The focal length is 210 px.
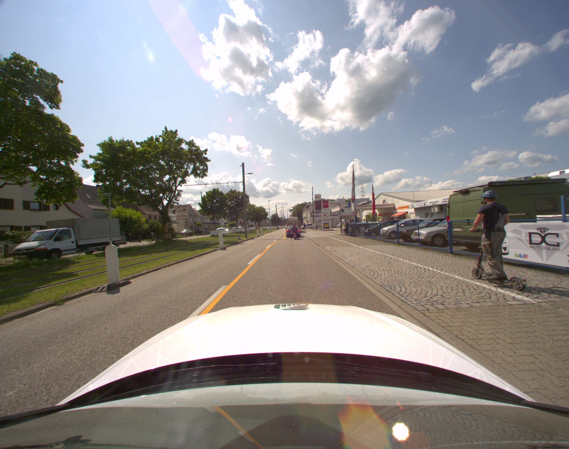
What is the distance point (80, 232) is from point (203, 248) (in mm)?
8585

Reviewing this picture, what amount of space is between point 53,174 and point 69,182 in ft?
11.0

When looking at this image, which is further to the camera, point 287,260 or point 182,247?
point 182,247

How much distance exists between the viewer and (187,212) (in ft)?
224

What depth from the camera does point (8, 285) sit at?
7.07 metres

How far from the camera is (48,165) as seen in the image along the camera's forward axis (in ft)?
41.1

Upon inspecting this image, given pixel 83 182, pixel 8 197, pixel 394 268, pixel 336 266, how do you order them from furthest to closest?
pixel 8 197 → pixel 83 182 → pixel 336 266 → pixel 394 268

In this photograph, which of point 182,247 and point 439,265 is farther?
point 182,247

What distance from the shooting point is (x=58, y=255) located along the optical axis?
13.7 meters

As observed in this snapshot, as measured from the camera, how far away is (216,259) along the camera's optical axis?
1021 cm

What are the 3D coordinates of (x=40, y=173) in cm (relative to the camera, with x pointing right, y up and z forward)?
(-1493, 296, 1282)

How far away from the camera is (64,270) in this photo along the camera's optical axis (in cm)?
973

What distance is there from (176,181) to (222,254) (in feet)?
65.0

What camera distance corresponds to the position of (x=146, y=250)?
17563mm

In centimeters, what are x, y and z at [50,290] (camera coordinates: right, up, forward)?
(-666, -187, 596)

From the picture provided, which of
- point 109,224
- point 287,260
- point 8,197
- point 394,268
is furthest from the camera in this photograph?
point 8,197

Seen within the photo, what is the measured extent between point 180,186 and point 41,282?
26703mm

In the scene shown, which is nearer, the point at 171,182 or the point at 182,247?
the point at 182,247

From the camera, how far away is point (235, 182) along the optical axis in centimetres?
2862

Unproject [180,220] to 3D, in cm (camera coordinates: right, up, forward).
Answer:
(-3361, 71, 6653)

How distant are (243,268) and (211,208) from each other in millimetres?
36607

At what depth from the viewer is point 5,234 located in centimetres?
1909

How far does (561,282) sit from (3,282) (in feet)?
53.6
